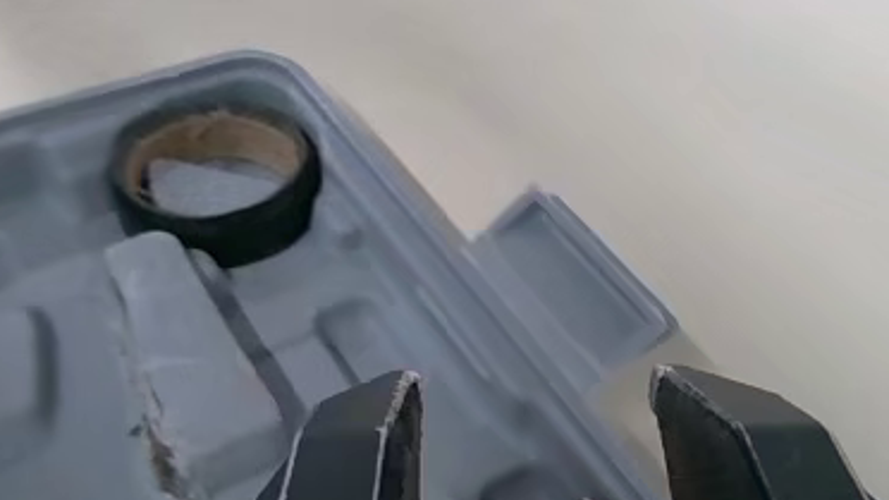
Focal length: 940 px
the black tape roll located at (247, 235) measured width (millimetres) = 38
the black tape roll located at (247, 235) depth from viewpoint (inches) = 7
